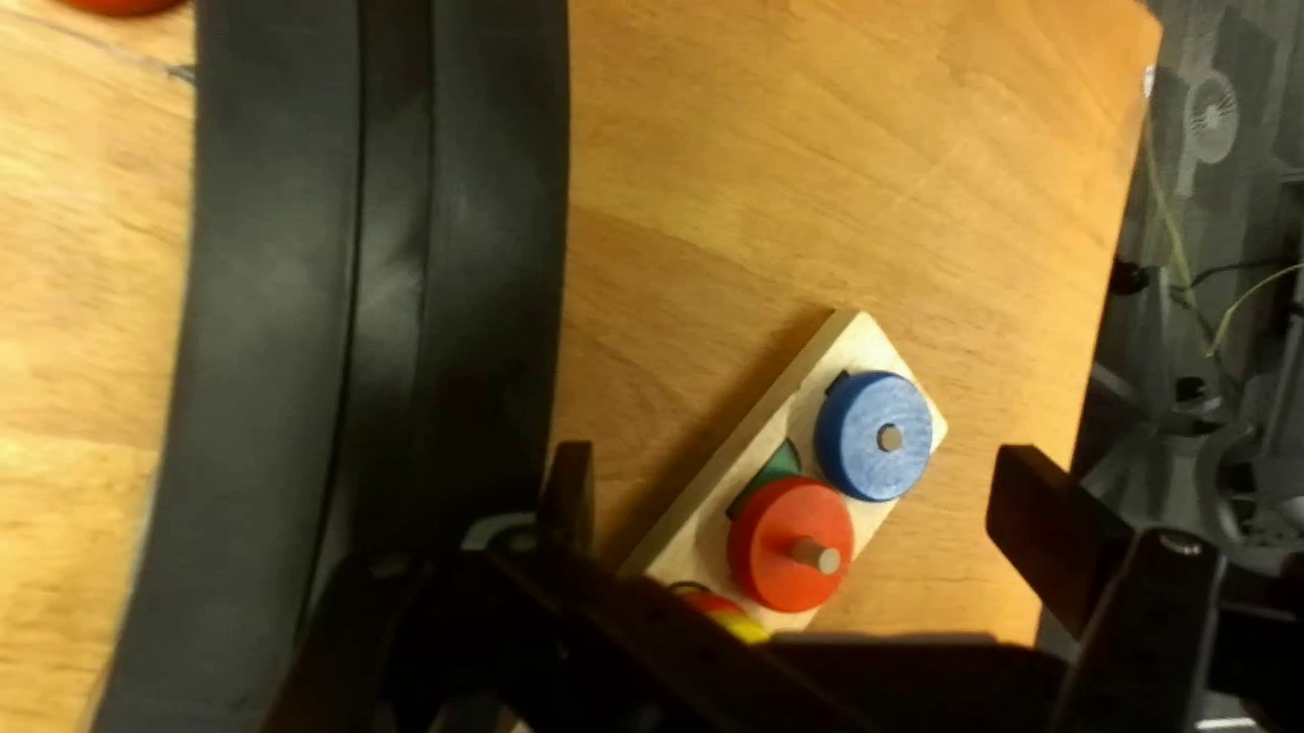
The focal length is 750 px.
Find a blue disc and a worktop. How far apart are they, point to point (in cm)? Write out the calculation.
Blue disc: at (856, 436), depth ≈ 20.4 cm
Worktop: at (815, 153), depth ≈ 22.0 cm
Offset across the image ≈ 8.2 cm
Depth offset = 22.0 − 20.4 = 1.6 cm
Distance = √(offset across the image² + depth offset²) = √(8.2² + 1.6²) = 8.4 cm
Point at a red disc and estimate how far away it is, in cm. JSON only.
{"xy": [780, 545], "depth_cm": 19.5}
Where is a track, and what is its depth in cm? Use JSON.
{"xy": [480, 203], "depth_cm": 13.3}
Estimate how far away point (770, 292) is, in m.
0.22
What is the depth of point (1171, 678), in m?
0.08
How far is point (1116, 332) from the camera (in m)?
1.70
